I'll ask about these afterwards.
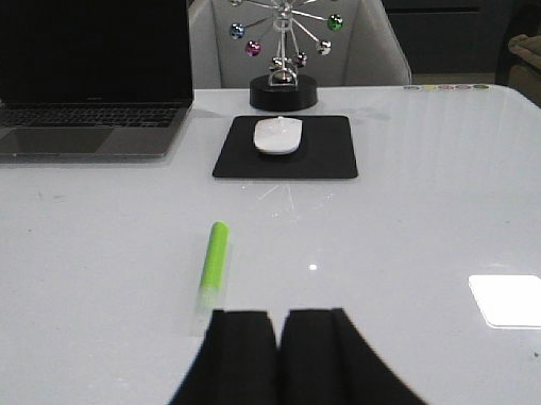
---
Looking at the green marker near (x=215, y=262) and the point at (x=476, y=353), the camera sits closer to the point at (x=476, y=353).
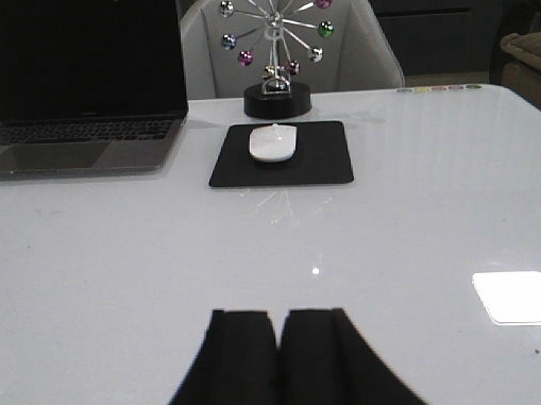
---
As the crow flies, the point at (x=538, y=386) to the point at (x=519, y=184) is 287 mm.
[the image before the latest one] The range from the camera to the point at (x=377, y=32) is 956 mm.
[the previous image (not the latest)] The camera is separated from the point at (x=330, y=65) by 1027 mm.
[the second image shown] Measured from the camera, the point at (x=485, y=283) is 409 mm away.
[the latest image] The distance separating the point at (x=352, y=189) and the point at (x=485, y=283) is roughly 189 mm.
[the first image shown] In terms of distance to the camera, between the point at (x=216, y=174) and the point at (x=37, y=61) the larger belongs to the point at (x=37, y=61).
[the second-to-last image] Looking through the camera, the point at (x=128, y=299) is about 401 mm away.
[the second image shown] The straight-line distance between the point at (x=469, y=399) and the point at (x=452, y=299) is 95 mm.
